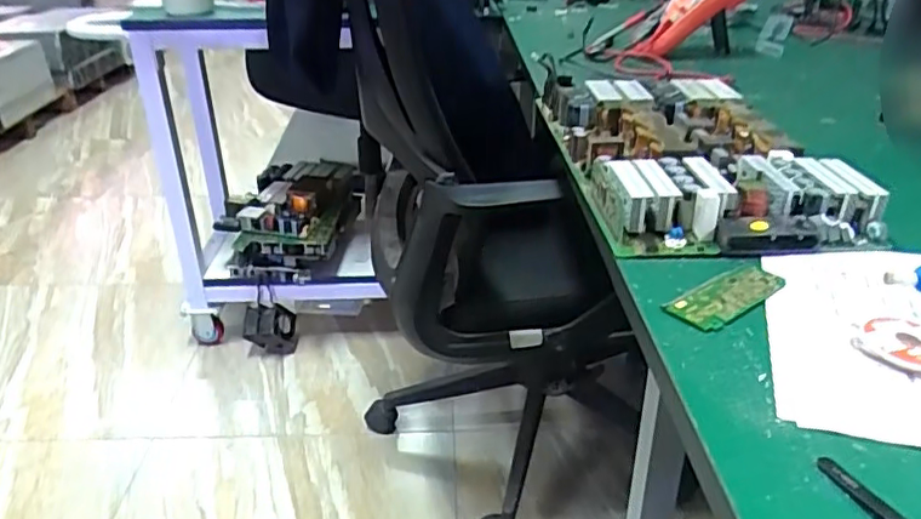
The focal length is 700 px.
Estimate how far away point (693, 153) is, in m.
0.606
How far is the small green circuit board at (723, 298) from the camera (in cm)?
43.1
